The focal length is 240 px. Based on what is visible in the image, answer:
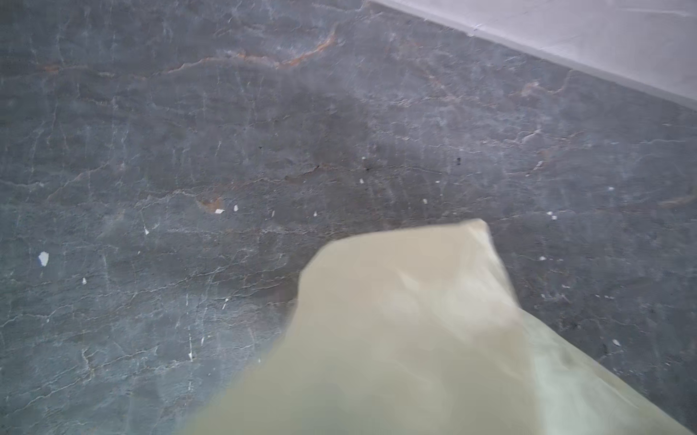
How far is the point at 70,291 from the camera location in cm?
19.2

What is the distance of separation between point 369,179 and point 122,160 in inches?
8.93

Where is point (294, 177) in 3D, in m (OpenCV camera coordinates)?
(-0.053, -0.029, 0.242)

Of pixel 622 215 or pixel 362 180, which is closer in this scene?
pixel 362 180

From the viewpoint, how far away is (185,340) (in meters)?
0.200

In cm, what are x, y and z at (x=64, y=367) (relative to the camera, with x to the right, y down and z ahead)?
(-21.2, 11.2, 18.3)

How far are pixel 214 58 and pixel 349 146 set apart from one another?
160 millimetres

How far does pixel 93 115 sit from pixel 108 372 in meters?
0.203

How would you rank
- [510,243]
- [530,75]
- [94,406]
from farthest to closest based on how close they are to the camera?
[530,75], [510,243], [94,406]

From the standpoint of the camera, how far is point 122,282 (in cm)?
19.9

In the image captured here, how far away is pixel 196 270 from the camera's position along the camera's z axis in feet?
0.692

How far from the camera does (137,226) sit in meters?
0.209

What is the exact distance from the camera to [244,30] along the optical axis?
0.261 metres

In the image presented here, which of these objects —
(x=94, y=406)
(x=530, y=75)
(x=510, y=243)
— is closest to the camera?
(x=94, y=406)

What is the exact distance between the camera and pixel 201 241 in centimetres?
21.6

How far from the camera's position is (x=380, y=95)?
0.914 feet

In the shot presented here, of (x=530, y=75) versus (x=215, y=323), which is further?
(x=530, y=75)

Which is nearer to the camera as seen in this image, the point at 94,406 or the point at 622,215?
the point at 94,406

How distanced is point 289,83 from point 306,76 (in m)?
0.021

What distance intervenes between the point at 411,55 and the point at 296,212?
22.7 cm

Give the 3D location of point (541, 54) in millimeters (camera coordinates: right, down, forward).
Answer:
(271, -202, 343)

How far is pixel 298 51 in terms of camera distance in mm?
269

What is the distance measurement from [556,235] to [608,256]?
7.8cm
